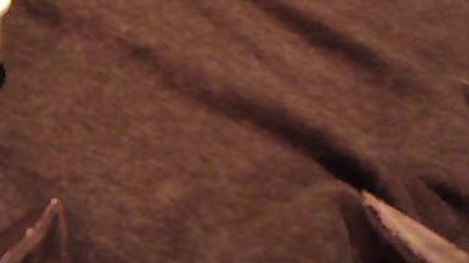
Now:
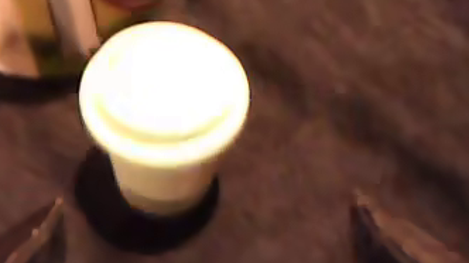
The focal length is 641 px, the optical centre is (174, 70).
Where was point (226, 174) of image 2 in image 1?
[10, 66]
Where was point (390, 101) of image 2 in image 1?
[118, 22]
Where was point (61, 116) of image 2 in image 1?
out of view
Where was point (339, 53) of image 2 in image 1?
[86, 0]
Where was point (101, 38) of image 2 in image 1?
out of view
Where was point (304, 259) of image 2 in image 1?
[60, 102]
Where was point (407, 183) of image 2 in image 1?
[126, 61]
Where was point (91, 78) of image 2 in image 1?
out of view
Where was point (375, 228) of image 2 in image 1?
on the gripper
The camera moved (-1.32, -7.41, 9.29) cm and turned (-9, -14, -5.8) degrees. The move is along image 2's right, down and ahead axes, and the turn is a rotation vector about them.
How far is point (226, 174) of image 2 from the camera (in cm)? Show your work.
Same point in image 1: (10, 66)
Lens distortion: small
Without the rotation = (10, 66) rotated by (9, 14, 5.8) degrees = (175, -43)
Disparity in y = -43 - 174 = -217 px
Pixels from centre = -43 - 70 = -113 px
Depth = (focal length * move down - pixels from centre * move ahead) / disparity = (641 * (-7.41) - (-113) * 9.29) / (-217) = (-4749.81 - (-1049.77)) / (-217) = -3700.04 / (-217) = 17.1 cm
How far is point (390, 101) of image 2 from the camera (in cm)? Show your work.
Same point in image 1: (118, 22)
Lens distortion: small
Without the rotation = (118, 22) rotated by (9, 14, 5.8) degrees = (287, -80)
Disparity in y = -80 - 101 = -181 px
Pixels from centre = -80 - 70 = -150 px
Depth = (focal length * move down - pixels from centre * move ahead) / disparity = (641 * (-7.41) - (-150) * 9.29) / (-181) = (-4749.81 - (-1393.5)) / (-181) = -3356.31 / (-181) = 18.5 cm
